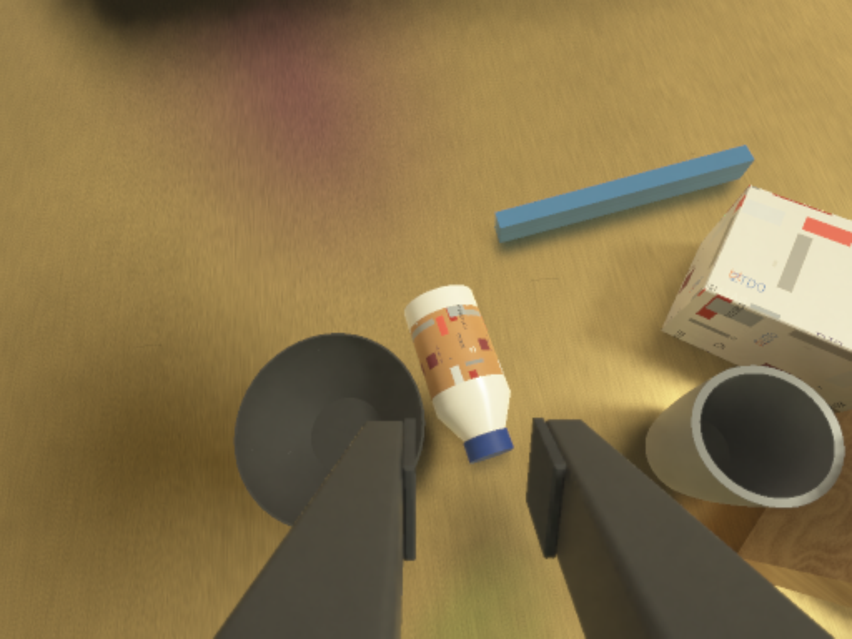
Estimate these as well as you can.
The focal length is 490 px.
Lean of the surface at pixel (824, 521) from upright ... 0°
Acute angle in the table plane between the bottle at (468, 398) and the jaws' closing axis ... 73°
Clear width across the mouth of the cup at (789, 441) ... 58 millimeters
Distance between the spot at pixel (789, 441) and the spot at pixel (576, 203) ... 203 millimeters
